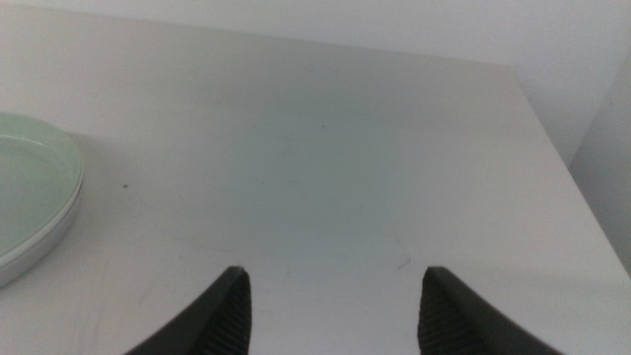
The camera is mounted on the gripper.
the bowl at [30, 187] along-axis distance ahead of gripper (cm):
19
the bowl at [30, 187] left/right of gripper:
left
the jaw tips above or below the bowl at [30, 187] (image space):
below
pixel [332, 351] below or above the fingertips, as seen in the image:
below
